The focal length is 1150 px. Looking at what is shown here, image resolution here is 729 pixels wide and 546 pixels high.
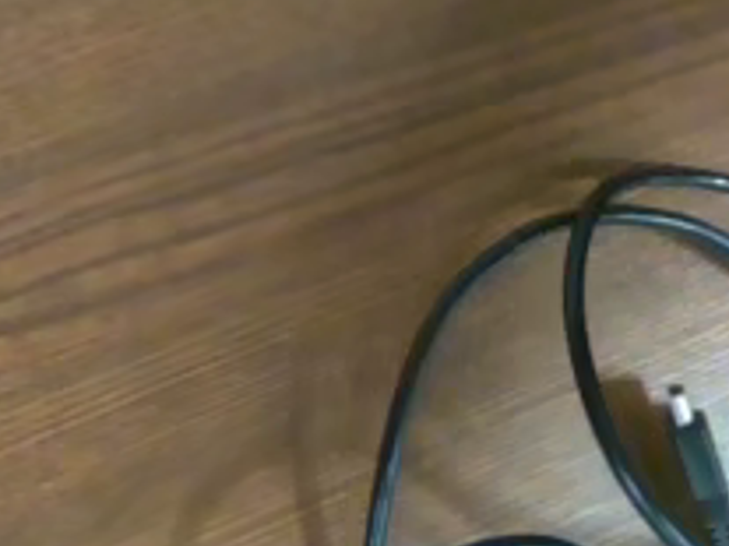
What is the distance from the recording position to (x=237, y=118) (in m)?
0.326

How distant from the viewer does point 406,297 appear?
331 mm

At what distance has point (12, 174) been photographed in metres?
0.308

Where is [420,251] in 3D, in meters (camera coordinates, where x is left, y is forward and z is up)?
(-0.016, 0.334, 0.006)

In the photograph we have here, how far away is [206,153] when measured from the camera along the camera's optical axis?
1.058ft

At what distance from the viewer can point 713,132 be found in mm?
365

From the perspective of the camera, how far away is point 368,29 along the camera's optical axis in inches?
13.41

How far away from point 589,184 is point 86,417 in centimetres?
16.4

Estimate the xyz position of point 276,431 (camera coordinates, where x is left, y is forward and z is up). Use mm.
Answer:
(25, 315, -44)

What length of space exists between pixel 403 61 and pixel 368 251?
5.9 cm

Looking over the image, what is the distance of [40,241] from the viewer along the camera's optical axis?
30.7cm

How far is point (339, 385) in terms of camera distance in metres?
0.322

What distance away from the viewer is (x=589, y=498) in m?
0.336

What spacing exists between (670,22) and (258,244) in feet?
0.495

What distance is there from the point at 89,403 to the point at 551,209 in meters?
0.146

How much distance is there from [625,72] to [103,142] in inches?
6.34

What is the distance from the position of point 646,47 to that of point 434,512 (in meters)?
0.158

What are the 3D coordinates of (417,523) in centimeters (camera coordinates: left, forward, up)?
(-1.4, 32.1, -7.0)
